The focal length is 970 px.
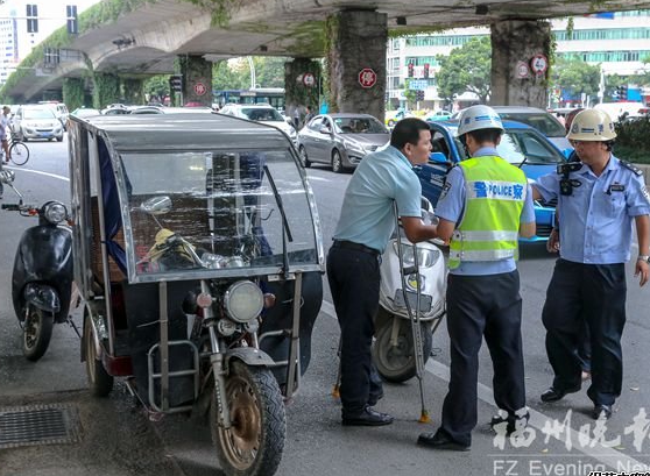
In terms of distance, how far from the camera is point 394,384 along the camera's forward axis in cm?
646

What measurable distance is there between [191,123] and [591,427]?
9.66 ft

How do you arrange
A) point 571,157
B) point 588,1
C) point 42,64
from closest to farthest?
point 571,157 < point 588,1 < point 42,64

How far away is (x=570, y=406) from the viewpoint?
19.8 feet

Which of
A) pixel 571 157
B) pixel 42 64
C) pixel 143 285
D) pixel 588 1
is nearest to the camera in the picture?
pixel 143 285

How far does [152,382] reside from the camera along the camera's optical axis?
501 centimetres

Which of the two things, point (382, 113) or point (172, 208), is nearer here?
point (172, 208)

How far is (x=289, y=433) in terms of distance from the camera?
5.57m

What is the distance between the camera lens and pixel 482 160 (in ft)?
16.8

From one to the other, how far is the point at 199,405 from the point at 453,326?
1.42 meters

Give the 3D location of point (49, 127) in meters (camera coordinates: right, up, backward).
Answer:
(-11.65, 4.68, -41.26)

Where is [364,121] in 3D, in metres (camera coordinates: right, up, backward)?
(1.05, 3.12, -26.02)

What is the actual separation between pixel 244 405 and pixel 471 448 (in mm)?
1327

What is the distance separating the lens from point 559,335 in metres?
6.03

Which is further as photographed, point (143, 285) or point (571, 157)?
point (571, 157)

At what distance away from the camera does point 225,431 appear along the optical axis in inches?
191

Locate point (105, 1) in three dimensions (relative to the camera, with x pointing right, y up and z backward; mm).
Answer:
(-9398, 10124, -41726)

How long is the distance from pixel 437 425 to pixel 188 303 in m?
1.70

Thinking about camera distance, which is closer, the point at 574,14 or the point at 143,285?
the point at 143,285

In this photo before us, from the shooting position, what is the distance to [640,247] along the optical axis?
579cm

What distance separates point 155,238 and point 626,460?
2732mm

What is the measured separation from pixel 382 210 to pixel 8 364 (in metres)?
3.27

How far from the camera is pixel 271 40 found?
3957 centimetres
